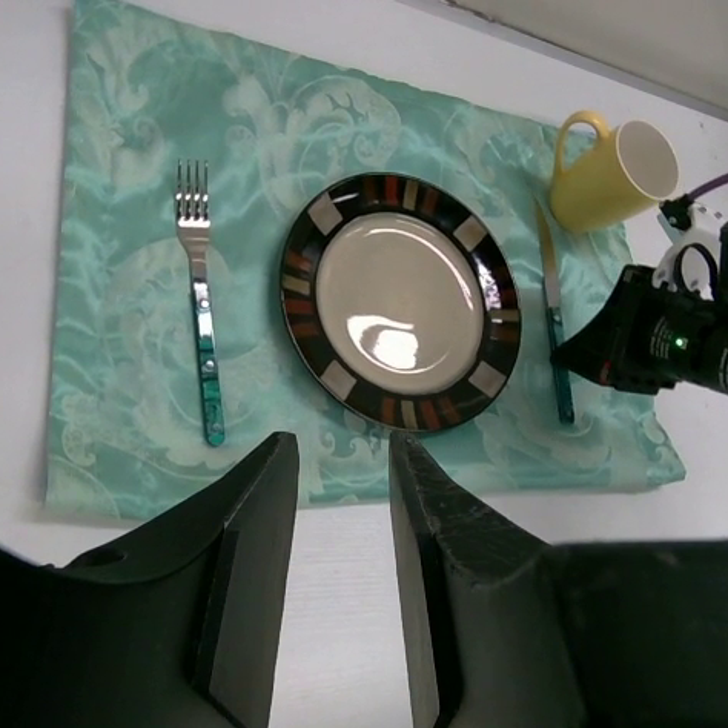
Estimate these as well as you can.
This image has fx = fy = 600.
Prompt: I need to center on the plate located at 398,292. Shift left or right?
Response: Right.

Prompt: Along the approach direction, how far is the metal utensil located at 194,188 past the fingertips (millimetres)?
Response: 322mm.

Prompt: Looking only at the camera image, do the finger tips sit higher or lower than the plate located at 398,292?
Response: Lower.

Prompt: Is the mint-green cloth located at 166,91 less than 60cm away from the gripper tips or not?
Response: Yes.

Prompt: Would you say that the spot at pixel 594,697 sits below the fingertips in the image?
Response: Yes.

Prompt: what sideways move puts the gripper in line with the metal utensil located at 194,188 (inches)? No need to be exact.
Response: 5in left.

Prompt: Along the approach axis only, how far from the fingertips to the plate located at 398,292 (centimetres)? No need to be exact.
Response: 30cm.

